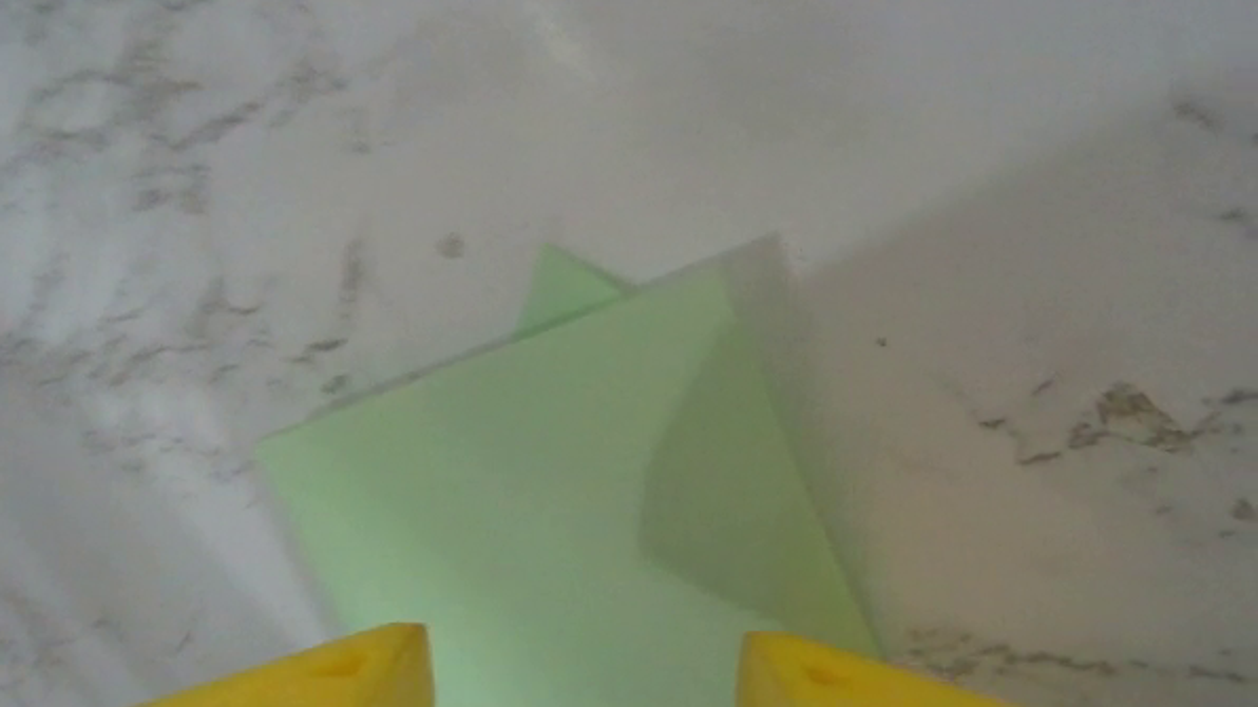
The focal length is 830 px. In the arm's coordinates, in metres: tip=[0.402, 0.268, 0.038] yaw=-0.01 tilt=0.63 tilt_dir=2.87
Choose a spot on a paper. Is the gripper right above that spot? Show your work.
Paper: pixel (575, 501)
Spot straight below the gripper: (688, 580)
Error right in the image ≈ -0.019 m
Error up in the image ≈ 0.007 m
Image right, in the arm's axes = (cos(yaw), sin(yaw)) = (cos(-0.01), sin(-0.01)) = (1.000, -0.010)
Image up, in the arm's axes = (-sin(yaw), cos(yaw)) = (0.010, 1.000)
Move = error right × image right + error up × image up = -0.019 × (1.000, -0.010) + 0.007 × (0.010, 1.000) = (-0.019, 0.007) m
Goal = tip + move = (0.402, 0.268) + (-0.019, 0.007) = (0.383, 0.275) m
Length of the move = √((-0.019)² + 0.007²) = 0.02025 m
Lined up (within 0.02 m)? 0.02025 ≥ 0.02, so no
